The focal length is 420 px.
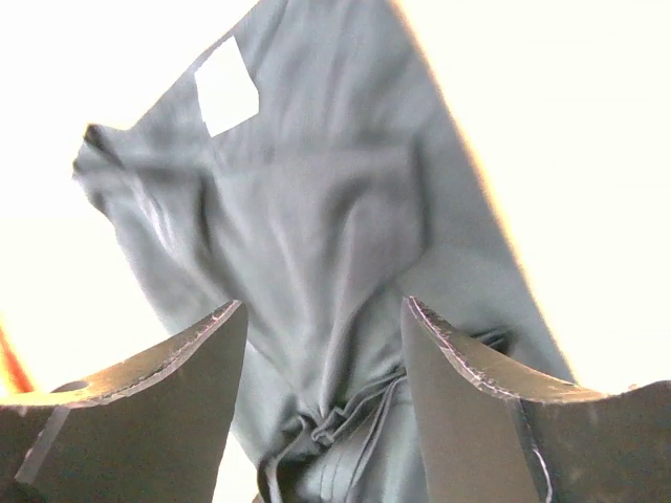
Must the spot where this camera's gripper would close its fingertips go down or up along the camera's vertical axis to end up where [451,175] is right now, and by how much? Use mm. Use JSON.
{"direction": "up", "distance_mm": 52}

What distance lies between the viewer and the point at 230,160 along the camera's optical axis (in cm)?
21.1

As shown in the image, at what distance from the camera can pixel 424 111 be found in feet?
0.543

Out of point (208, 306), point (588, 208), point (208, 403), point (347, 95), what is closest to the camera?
point (208, 403)

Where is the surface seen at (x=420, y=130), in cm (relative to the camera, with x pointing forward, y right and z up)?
(16.9, 3.4, 5.1)

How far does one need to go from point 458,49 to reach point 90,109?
207mm

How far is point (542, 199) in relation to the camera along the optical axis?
0.160 m

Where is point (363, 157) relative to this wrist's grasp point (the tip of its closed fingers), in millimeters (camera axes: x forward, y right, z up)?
(29, 16, 61)

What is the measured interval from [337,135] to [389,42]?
0.043 m

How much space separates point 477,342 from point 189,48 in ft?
0.615

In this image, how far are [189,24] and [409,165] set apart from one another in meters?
0.124

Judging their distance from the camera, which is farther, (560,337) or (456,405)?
(560,337)

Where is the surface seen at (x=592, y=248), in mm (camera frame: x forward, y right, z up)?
(159, 99, 2)

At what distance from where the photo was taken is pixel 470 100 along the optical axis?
0.157m

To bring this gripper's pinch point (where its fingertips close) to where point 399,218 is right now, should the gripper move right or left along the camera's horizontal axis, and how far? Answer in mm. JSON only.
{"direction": "right", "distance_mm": 32}

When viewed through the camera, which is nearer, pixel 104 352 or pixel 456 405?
pixel 456 405

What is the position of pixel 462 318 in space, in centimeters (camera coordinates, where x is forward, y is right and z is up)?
(18.6, 5.6, -2.9)

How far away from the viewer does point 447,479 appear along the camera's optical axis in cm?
9.0

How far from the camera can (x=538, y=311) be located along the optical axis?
0.174m

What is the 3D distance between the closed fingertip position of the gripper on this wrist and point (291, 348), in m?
0.082

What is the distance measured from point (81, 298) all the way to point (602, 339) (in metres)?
0.337

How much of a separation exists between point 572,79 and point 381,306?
11.7 centimetres

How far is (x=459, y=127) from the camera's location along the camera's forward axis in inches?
6.40

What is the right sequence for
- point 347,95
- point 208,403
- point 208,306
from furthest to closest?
point 208,306 > point 347,95 > point 208,403

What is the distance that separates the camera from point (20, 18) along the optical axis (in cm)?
23.2

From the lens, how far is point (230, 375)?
0.124 metres

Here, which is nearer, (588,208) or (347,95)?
(588,208)
